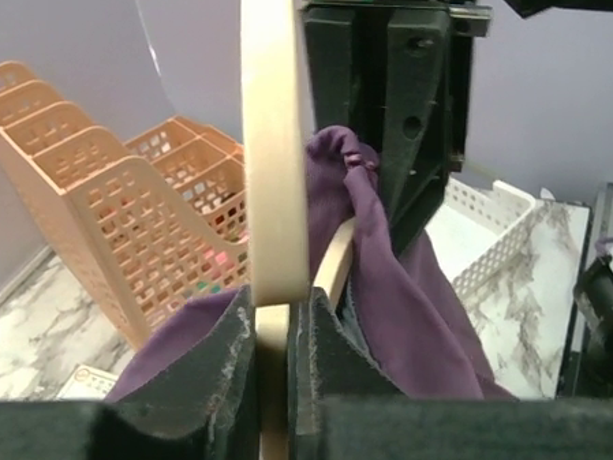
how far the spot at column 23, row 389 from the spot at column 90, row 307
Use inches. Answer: Just about 5.2 in.
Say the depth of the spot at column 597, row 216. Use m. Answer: The depth is 0.797 m.
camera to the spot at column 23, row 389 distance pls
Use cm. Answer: Approximately 71.6 cm.
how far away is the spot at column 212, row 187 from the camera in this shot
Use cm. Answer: I'd estimate 86.3 cm.
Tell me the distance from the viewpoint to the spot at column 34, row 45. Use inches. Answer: The spot at column 34, row 45 sits about 32.1 in away.
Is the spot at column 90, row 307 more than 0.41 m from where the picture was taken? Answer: yes
